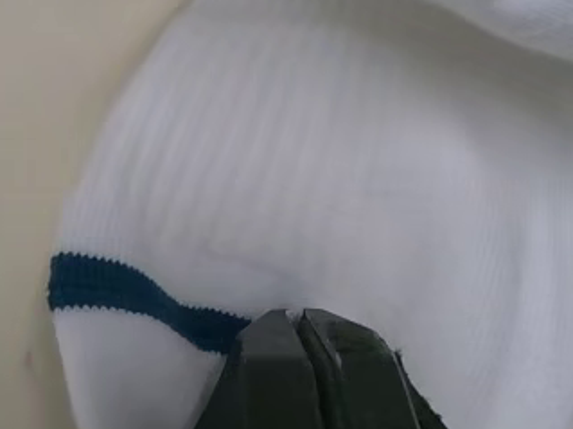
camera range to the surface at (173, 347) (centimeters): 9
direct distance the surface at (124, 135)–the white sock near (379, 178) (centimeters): 4
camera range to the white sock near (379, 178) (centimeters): 12
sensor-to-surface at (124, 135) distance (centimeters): 11
